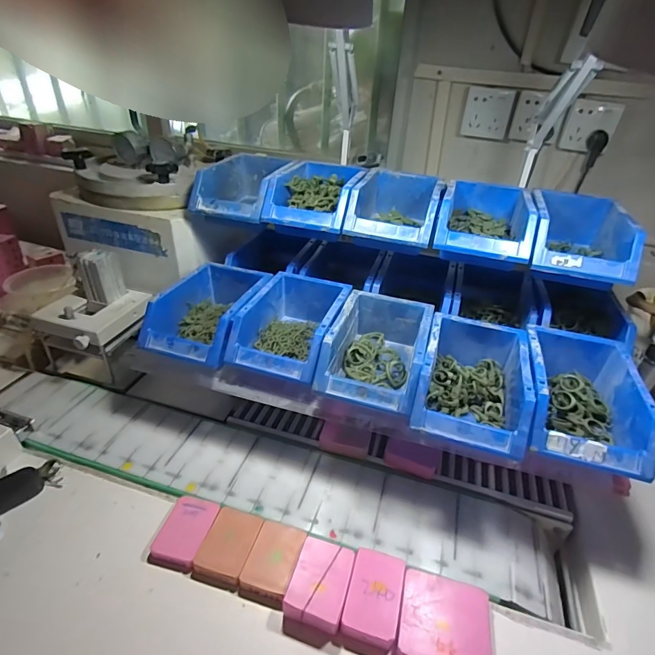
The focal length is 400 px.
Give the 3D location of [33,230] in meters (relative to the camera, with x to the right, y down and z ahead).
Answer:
(-0.808, -0.269, 1.116)

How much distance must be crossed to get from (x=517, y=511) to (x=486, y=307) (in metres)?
0.300

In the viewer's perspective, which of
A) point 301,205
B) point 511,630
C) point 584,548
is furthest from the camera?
point 301,205

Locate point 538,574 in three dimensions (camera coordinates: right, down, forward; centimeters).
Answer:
(23.8, 27.8, 44.3)

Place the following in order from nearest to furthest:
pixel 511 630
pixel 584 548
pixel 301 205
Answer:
pixel 511 630 → pixel 584 548 → pixel 301 205

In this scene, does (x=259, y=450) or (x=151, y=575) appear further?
(x=259, y=450)

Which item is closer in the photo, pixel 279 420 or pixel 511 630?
pixel 511 630

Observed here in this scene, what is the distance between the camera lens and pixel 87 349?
0.605m

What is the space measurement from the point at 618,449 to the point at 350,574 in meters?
0.308

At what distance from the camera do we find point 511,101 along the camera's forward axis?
0.754 meters

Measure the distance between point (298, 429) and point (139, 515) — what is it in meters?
0.228

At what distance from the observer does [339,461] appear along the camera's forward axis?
550 mm

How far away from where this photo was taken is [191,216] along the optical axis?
657 mm

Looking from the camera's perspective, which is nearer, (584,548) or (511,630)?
(511,630)

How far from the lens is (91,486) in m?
0.511

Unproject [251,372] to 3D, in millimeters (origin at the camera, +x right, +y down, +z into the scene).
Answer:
(-103, 61, 541)

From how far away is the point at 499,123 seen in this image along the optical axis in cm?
77.6

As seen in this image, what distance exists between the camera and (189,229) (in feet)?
2.156

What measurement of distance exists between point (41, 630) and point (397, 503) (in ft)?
1.271

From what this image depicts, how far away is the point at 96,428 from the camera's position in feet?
1.895

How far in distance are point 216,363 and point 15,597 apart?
305 millimetres

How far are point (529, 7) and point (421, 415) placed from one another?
0.757 m

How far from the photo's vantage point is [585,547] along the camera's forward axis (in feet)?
1.555
